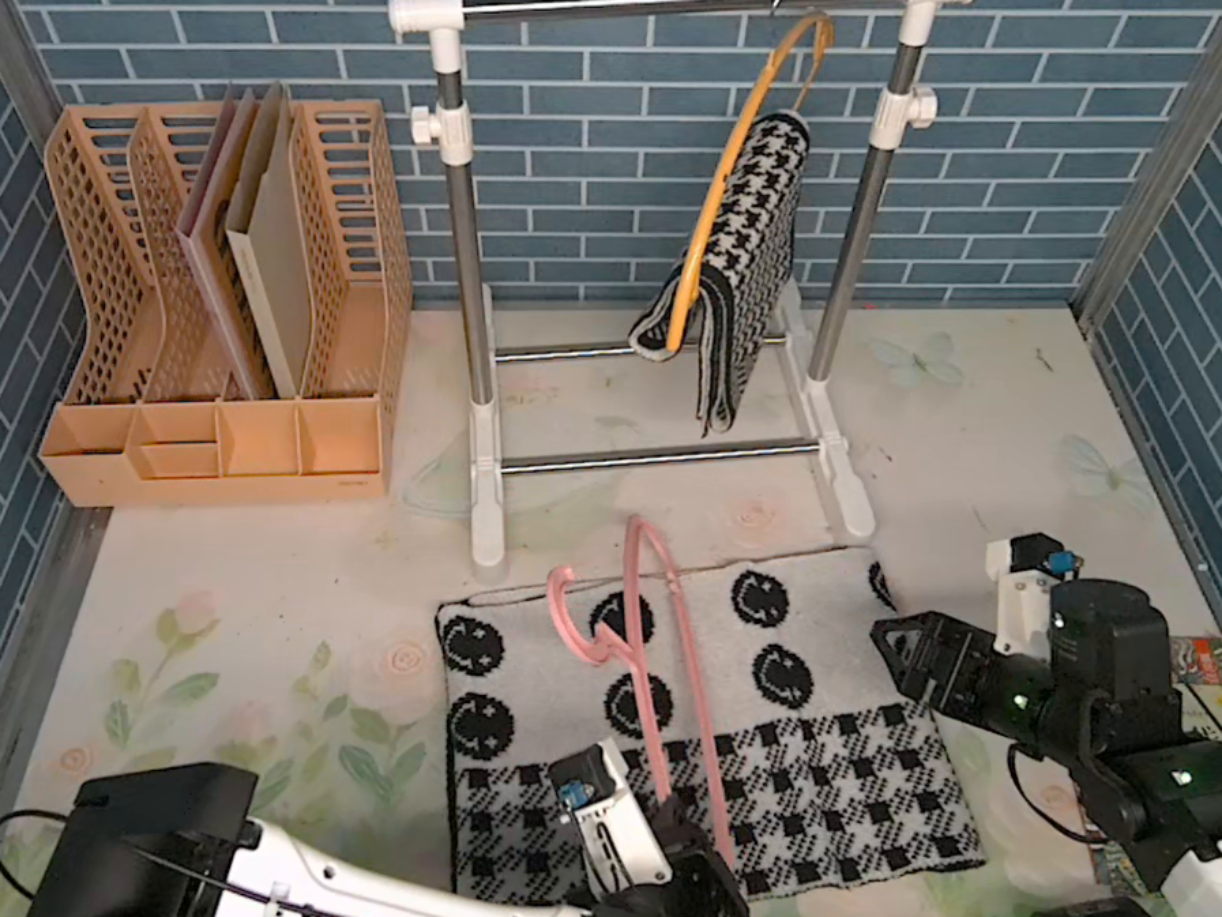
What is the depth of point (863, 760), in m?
0.862
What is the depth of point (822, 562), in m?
0.979
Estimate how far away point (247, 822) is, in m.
0.429
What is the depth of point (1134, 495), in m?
1.069
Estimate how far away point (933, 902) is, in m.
0.810
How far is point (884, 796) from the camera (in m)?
0.840
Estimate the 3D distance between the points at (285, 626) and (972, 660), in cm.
61.1
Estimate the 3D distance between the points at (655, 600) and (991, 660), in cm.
32.6
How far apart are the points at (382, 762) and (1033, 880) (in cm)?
55.3
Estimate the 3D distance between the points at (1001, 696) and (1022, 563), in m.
0.103
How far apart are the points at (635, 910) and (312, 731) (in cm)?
47.3
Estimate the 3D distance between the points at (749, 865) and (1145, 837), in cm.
32.7
